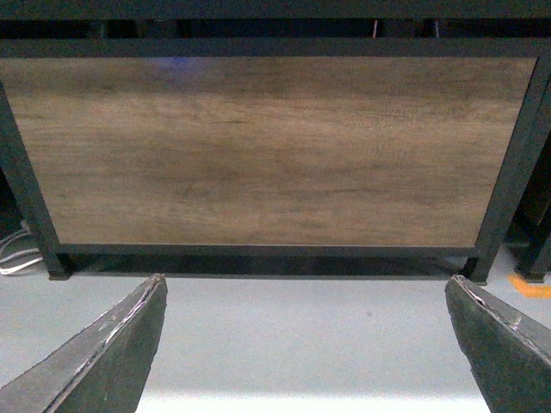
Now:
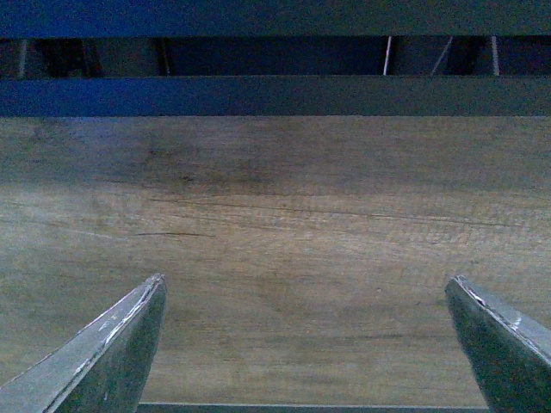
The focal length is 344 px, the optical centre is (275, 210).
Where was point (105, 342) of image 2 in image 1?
on the gripper
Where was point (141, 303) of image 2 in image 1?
on the gripper
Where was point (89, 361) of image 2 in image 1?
on the gripper
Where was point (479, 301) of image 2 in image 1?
on the gripper
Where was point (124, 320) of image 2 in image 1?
on the gripper
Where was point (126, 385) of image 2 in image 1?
on the gripper
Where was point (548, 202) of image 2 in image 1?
moved
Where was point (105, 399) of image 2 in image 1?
on the gripper
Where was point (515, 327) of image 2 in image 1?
on the gripper
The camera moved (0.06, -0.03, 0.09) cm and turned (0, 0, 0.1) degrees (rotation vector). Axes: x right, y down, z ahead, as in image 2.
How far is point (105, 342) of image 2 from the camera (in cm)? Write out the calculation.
Same point in image 1: it moves with the camera, so can't triangulate
Depth by eye ≈ 7.1 cm
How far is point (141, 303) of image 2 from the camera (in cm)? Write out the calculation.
Same point in image 1: it moves with the camera, so can't triangulate
Depth by eye ≈ 8.4 cm
